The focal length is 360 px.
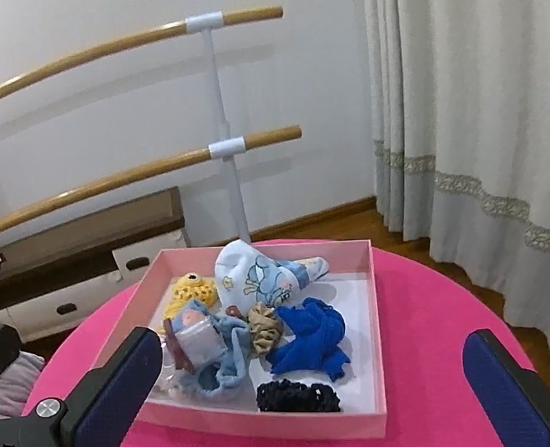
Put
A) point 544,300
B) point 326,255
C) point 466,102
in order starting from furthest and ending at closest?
point 466,102, point 544,300, point 326,255

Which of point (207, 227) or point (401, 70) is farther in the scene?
point (207, 227)

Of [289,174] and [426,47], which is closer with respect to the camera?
[426,47]

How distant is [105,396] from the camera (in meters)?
0.077

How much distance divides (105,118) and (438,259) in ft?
4.907

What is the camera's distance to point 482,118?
980 mm

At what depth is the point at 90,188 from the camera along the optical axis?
1.138 metres

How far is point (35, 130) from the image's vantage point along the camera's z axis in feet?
4.042

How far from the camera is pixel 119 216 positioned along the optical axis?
4.518 ft

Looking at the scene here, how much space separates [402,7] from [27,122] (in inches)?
60.19

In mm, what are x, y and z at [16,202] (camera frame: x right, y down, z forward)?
(-1184, -102, 1326)

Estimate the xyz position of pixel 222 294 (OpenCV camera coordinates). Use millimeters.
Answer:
(-57, 75, 373)

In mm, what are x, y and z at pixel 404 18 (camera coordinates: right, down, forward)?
(440, -733, 1067)

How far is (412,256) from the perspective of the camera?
1.504m

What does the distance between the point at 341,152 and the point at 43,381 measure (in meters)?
1.635

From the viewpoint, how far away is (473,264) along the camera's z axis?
1.199m

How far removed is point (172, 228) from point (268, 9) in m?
0.848

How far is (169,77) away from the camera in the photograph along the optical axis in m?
1.339

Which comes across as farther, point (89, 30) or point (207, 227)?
point (207, 227)

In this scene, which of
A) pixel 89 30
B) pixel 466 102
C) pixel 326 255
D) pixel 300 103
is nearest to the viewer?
pixel 326 255

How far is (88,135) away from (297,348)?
1379 mm

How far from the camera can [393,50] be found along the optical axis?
3.894ft

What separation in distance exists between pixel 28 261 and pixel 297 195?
129.1 cm
